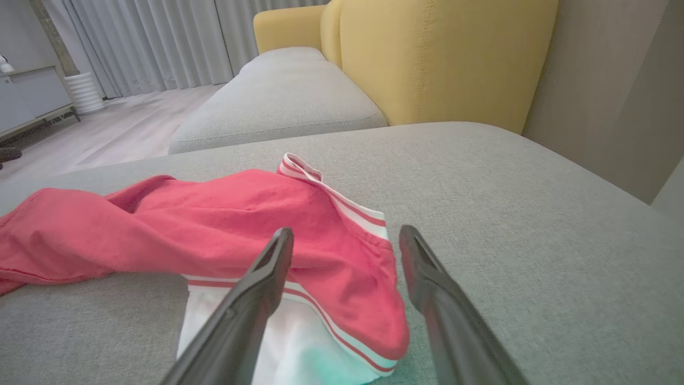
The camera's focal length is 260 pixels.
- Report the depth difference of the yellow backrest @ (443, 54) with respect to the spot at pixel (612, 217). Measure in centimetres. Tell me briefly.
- 28.9 centimetres farther.
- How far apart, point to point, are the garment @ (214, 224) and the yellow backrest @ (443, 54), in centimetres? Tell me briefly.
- Roughly 55.7 centimetres in a straight line.
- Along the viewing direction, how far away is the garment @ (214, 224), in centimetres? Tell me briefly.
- It's 19.1 centimetres away.
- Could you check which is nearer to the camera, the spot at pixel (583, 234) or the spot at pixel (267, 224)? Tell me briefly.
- The spot at pixel (267, 224) is the nearer one.
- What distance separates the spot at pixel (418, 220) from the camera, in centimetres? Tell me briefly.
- 23.8 centimetres, roughly.
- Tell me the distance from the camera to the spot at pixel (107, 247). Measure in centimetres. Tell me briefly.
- It's roughly 18.2 centimetres from the lens.
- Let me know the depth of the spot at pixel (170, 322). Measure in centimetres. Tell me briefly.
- The spot at pixel (170, 322) sits about 17.5 centimetres away.
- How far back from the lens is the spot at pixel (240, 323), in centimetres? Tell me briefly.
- The depth is 6.9 centimetres.
